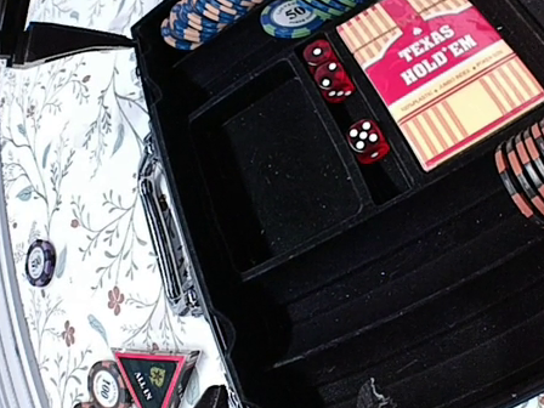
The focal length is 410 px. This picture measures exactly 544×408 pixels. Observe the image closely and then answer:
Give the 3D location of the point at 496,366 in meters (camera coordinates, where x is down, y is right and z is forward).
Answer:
(0.068, 0.092, 0.146)

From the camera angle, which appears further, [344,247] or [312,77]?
[312,77]

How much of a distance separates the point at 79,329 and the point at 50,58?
0.628 feet

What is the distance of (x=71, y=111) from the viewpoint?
338mm

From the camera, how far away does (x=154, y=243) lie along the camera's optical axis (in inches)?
9.74

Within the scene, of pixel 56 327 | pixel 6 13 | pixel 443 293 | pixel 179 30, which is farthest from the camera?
pixel 56 327

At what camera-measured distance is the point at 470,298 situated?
6.20 inches

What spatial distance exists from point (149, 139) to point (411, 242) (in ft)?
0.62

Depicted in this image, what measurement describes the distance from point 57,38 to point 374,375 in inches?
9.40

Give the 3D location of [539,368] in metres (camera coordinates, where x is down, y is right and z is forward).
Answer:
(0.064, 0.102, 0.128)

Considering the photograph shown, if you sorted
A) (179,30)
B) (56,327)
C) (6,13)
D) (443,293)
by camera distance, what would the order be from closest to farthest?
(443,293) < (6,13) < (179,30) < (56,327)

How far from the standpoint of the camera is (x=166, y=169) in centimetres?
21.1

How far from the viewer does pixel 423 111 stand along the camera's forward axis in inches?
6.66

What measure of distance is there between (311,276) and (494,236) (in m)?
0.09

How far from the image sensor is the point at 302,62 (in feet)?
0.69

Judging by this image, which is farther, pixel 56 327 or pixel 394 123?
pixel 56 327

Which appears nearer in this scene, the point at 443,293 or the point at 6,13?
the point at 443,293

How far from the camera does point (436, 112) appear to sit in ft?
0.55

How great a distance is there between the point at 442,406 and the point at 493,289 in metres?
0.05

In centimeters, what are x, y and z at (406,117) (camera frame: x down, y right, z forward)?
(-3.8, 5.9, 17.2)

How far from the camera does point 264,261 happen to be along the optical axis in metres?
0.21

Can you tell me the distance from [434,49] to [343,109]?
5.7 cm

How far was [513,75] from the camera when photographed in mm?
153
